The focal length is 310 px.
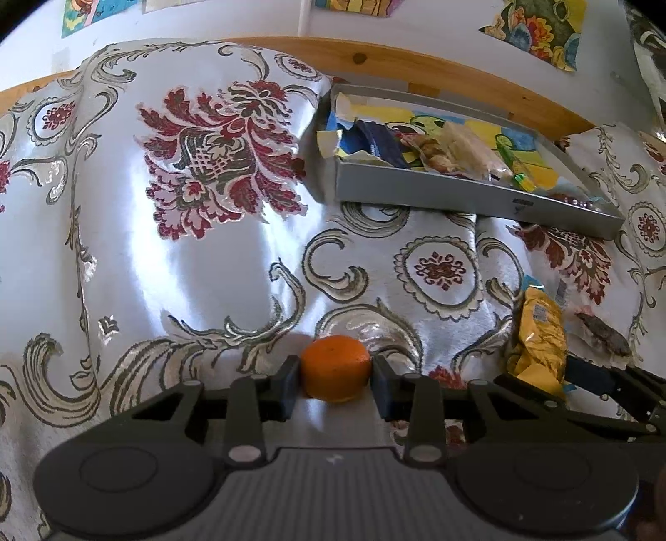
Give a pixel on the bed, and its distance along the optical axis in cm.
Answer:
[208,258], 17.5 cm

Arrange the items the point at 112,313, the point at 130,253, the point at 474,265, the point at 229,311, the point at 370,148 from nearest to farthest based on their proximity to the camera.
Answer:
the point at 112,313 < the point at 130,253 < the point at 229,311 < the point at 474,265 < the point at 370,148

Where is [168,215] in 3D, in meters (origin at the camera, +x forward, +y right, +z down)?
(0.171, -0.106, -0.046)

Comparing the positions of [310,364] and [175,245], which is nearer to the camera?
[310,364]

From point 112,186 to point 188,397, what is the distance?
0.145 meters

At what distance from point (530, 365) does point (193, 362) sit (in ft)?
0.668

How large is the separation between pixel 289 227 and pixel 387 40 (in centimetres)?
42.5

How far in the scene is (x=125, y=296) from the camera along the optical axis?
0.120m

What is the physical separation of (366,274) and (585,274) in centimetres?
21.9

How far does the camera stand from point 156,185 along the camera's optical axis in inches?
6.71

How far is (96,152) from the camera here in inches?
5.58

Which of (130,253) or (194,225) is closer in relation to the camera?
(130,253)

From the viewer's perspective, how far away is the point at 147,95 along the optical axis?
0.189 metres

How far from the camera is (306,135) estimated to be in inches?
10.04

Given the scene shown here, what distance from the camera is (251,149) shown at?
220mm

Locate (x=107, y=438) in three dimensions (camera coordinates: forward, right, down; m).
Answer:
(0.053, -0.055, 0.036)

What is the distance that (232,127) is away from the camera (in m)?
0.223

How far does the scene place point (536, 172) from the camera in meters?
0.344
